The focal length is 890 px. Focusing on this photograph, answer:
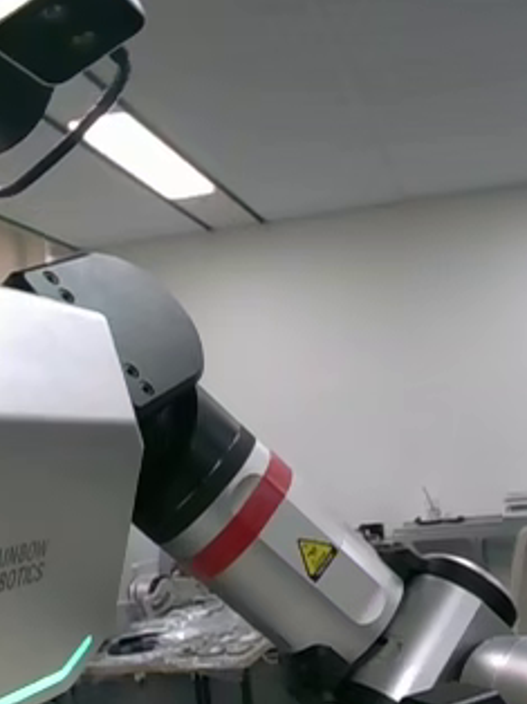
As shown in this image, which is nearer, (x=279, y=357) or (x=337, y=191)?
(x=337, y=191)

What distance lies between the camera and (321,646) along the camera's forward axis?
522 millimetres

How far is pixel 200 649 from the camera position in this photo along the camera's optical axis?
101.10 inches

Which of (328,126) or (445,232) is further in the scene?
(445,232)

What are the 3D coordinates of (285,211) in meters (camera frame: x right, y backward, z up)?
(0.144, -5.425, 0.814)

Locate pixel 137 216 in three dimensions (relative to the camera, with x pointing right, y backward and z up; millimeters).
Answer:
(-721, -5443, 773)

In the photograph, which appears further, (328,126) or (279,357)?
(279,357)

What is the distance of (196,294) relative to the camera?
5.733 m

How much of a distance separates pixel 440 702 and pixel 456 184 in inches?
198.11

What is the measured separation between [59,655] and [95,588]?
0.101 feet

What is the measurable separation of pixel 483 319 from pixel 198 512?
4832 mm

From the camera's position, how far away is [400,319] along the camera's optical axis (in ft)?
17.362

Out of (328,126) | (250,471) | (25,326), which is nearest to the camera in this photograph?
(25,326)

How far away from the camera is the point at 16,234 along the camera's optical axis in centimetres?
585.8

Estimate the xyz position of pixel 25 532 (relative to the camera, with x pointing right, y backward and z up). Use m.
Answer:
(-0.081, -0.307, -0.062)

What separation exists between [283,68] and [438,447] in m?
2.397

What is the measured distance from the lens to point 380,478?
519.5 centimetres

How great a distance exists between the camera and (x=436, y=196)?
532.9 centimetres

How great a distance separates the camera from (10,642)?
1.019 ft

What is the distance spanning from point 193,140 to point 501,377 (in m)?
2.147

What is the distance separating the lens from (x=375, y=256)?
5.400 m

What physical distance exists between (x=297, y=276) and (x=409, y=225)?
2.441 feet

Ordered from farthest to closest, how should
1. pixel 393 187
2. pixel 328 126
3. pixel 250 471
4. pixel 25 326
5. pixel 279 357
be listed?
pixel 279 357 → pixel 393 187 → pixel 328 126 → pixel 250 471 → pixel 25 326
